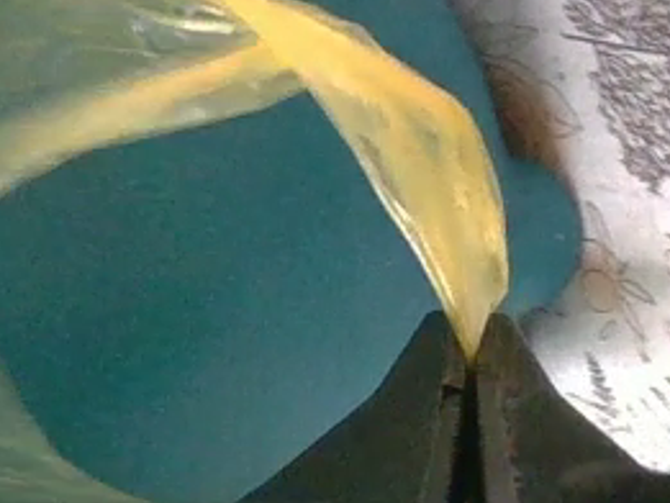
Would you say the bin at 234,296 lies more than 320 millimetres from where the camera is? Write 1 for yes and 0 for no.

0

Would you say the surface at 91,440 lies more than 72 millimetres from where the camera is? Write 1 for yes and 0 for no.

1

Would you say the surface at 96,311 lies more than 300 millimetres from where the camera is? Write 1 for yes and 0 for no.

0

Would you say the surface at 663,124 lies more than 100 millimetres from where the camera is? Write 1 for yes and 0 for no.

1

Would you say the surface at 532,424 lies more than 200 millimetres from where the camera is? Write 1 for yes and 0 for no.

0

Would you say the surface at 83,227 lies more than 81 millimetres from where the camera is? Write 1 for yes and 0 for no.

1

